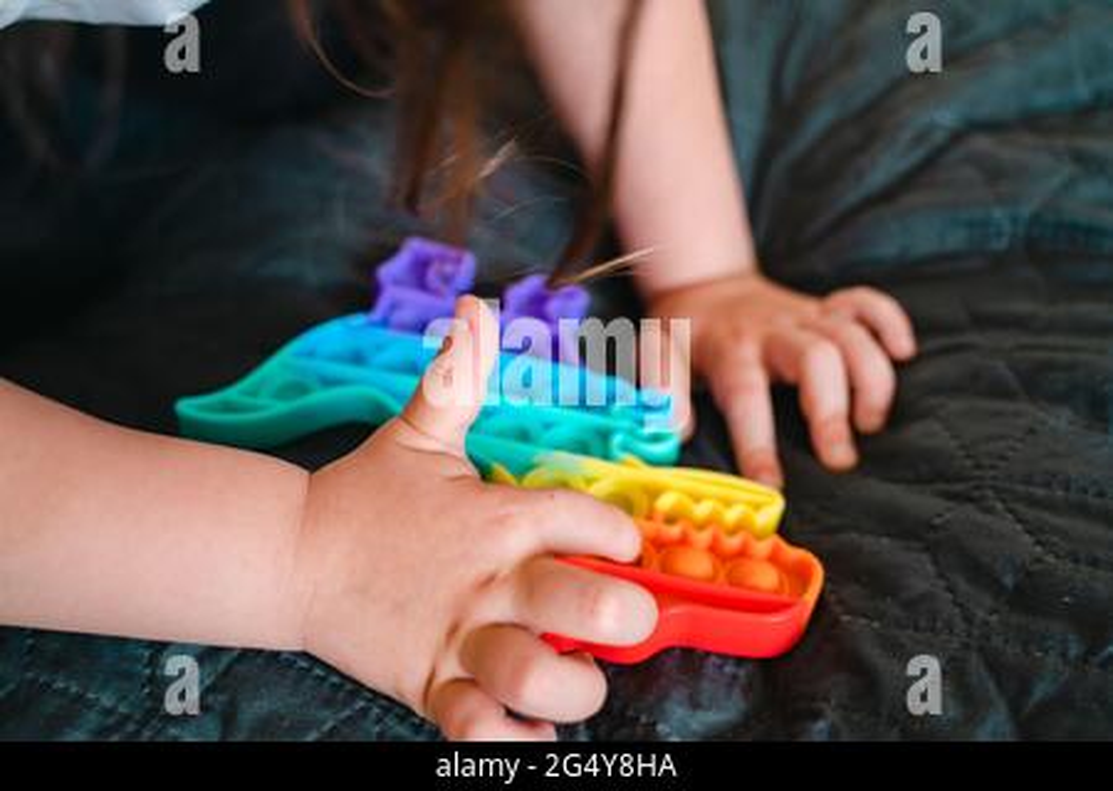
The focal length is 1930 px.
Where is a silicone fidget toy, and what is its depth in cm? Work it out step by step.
Location: (394, 374)
Edges: (181, 399), (666, 418)
Span in the image = sqrt((666 - 181)^2 + (418 - 399)^2) = 485 px
Physical span ≈ 13.5 cm
Depth = focal length * physical span / span in the image = 1930 * 13.5 / 485 = 53.7 cm
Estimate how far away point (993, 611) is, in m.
0.474
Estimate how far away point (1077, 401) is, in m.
0.533
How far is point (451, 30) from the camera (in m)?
0.482
